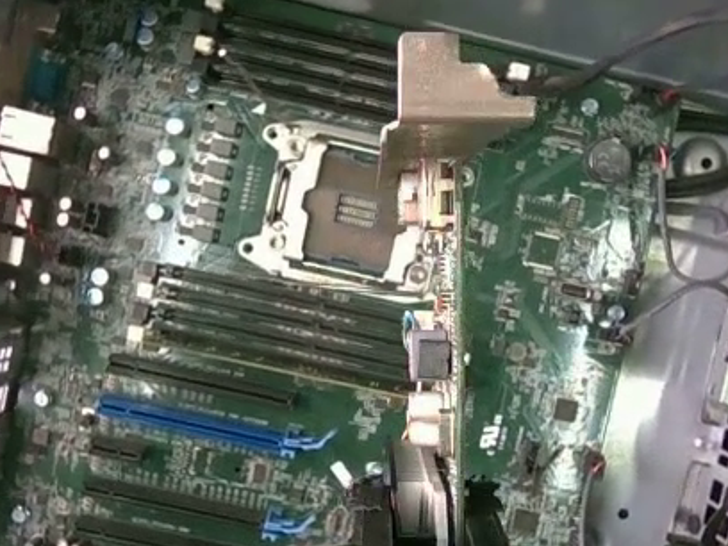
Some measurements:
**am i right that the gpu at [438, 190] is further from camera than the spot at [316, 345]
Write 1 for yes and 0 for no.**
0

**How far back from the spot at [464, 512] is the spot at [206, 104] along the optical axis? No need to be exact. Reply in plain English.**
207 millimeters.

**Can you tell how far the spot at [505, 355] is from the camera? No need to be exact. Reply in plain English.**
Its depth is about 339 millimeters.

**How far off is the spot at [65, 436] from whoever took this picture? No need to be exact. Reply in plain English.**
It's about 342 millimeters away.

**Depth of the spot at [641, 286] from the viewer? No need to be exact. Reply in plain English.**
The spot at [641, 286] sits about 340 millimeters away.

